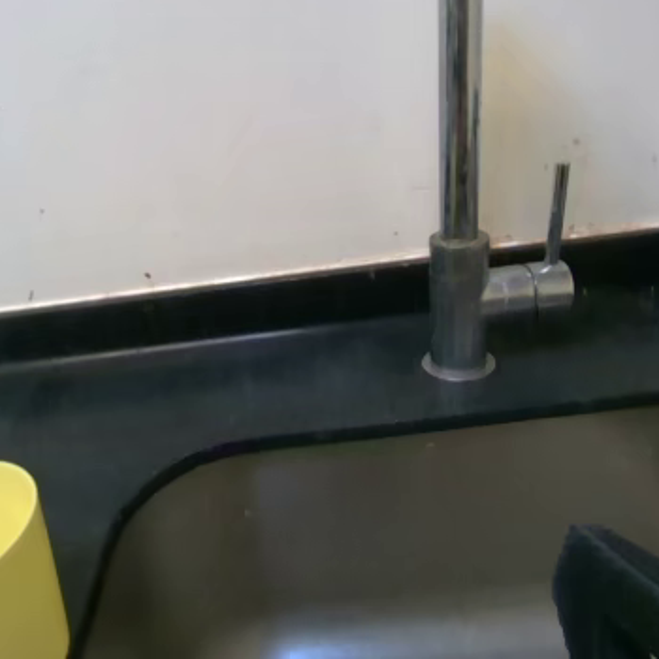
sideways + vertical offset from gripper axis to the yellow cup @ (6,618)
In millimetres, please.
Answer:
93 mm to the left, then 124 mm down
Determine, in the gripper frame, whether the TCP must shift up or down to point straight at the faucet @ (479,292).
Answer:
down
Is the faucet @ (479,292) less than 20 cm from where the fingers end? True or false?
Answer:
false
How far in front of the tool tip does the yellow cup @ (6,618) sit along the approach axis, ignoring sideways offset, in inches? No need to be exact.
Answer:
3 in
